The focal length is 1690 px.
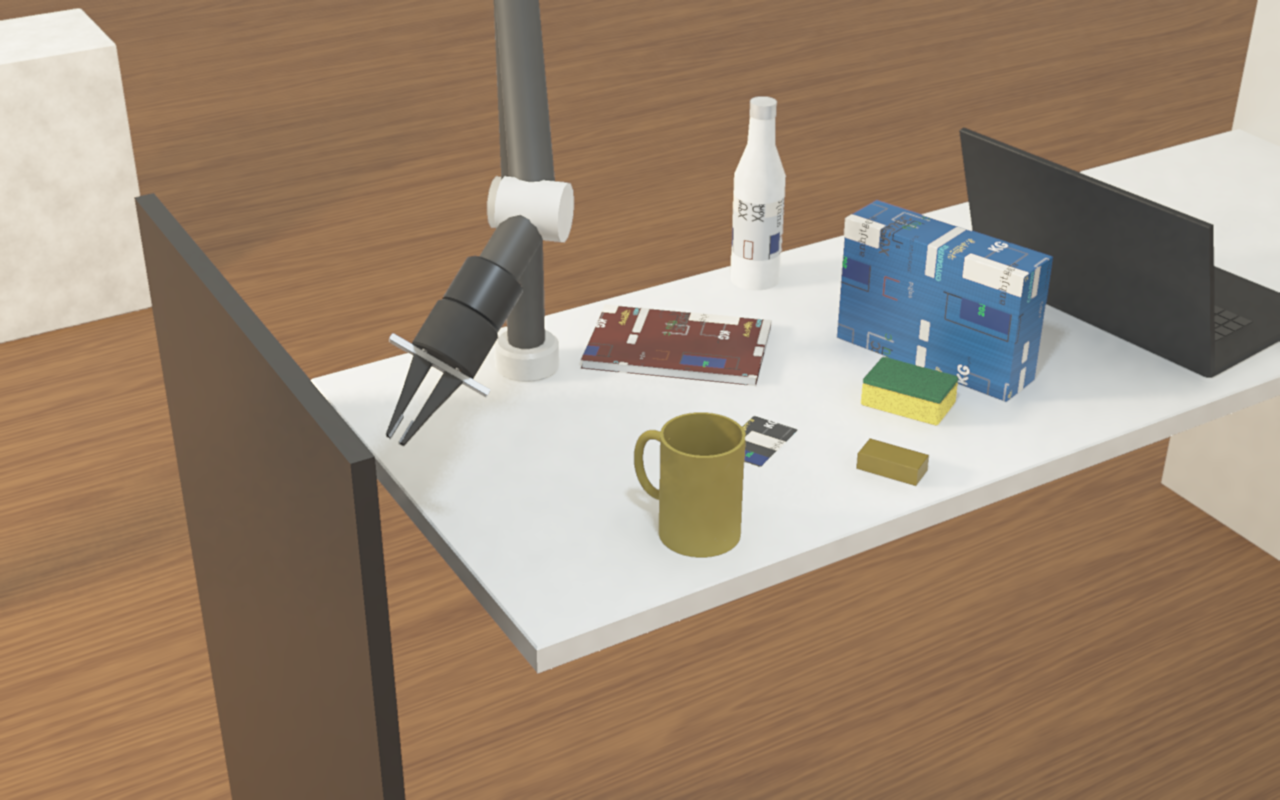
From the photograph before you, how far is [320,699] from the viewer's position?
1.544 meters

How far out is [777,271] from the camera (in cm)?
205.1

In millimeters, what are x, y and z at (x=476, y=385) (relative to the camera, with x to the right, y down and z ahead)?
(-145, -13, 1495)

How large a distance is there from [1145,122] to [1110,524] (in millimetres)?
1812

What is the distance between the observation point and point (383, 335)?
10.705 feet

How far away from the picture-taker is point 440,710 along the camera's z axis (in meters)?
2.345

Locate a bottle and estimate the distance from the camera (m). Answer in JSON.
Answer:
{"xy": [758, 204], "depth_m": 1.990}

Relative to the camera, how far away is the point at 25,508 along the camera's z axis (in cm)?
275.7

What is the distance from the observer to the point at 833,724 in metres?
2.326

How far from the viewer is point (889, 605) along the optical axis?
2.553 metres

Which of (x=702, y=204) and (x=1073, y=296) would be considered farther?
(x=702, y=204)

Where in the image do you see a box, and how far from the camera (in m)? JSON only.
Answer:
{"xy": [943, 298], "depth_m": 1.826}

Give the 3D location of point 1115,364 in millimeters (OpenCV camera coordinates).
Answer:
(536, -40, 1900)

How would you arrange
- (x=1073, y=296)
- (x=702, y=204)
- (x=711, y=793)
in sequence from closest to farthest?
(x=1073, y=296), (x=711, y=793), (x=702, y=204)

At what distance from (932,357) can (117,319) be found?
1980 mm

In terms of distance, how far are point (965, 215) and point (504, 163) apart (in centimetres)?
75.6

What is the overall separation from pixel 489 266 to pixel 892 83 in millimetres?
3146

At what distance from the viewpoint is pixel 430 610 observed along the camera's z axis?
8.319 ft

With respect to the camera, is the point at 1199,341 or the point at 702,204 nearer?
the point at 1199,341
